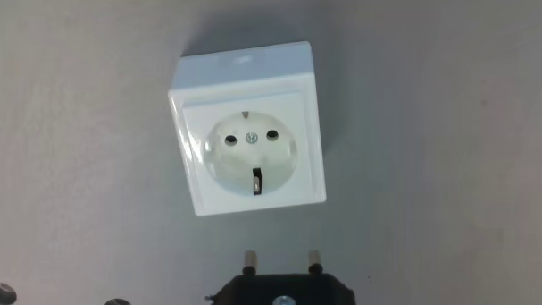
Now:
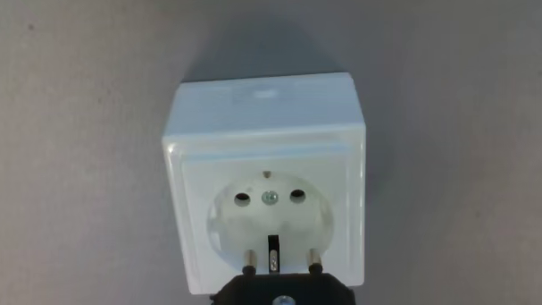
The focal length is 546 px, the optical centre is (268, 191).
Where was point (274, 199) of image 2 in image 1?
[255, 139]
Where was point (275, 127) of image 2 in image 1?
[249, 79]
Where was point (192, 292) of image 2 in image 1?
[198, 214]
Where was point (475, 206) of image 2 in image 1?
[418, 144]
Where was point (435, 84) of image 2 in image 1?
[375, 46]
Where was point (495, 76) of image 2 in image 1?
[420, 37]
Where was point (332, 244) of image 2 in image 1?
[298, 166]
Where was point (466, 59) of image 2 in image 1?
[397, 25]
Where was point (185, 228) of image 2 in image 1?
[188, 161]
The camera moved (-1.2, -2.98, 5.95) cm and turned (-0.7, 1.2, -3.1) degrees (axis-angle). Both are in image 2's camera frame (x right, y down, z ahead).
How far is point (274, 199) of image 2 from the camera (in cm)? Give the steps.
In image 1: (255, 139)
Lens distortion: small
Without the rotation = (255, 139) rotated by (0.7, -1.2, 3.1) degrees = (247, 131)
Shift in y = 131 − 199 = -68 px
Pixels from centre = 131 − 191 = -60 px
Depth = (focal length × move down − pixels from centre × move ahead) / shift = (546 × (-2.98) − (-60) × 5.95) / (-68) = (-1627.08 − (-357)) / (-68) = -1270.08 / (-68) = 18.7 cm
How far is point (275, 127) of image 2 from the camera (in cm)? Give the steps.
In image 1: (249, 79)
Lens distortion: small
Without the rotation = (249, 79) rotated by (0.7, -1.2, 3.1) degrees = (244, 71)
Shift in y = 71 − 127 = -56 px
Pixels from centre = 71 − 191 = -120 px
Depth = (focal length × move down − pixels from centre × move ahead) / shift = (546 × (-2.98) − (-120) × 5.95) / (-56) = (-1627.08 − (-714)) / (-56) = -913.08 / (-56) = 16.3 cm
